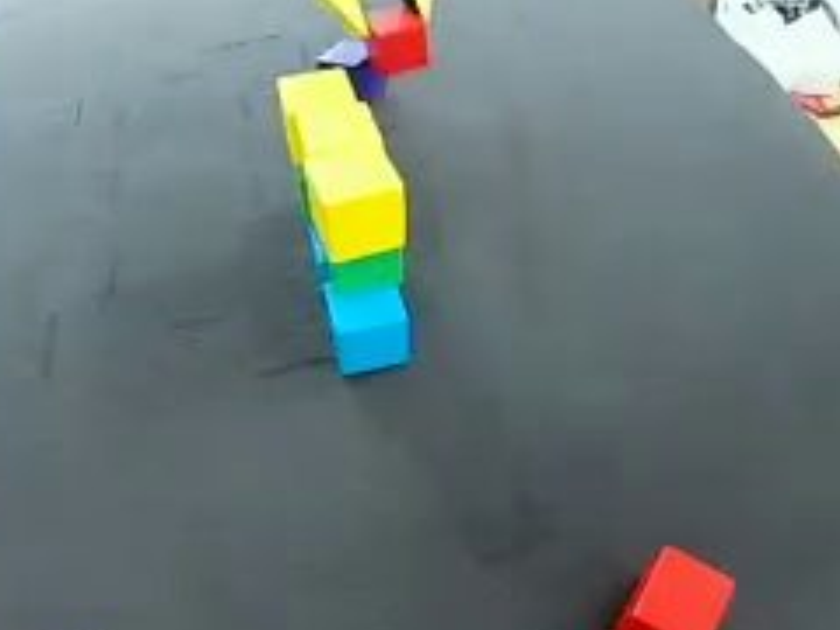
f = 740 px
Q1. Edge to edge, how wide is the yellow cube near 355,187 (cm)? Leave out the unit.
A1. 3.4

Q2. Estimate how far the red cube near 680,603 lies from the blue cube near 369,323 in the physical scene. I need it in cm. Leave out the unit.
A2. 16.3

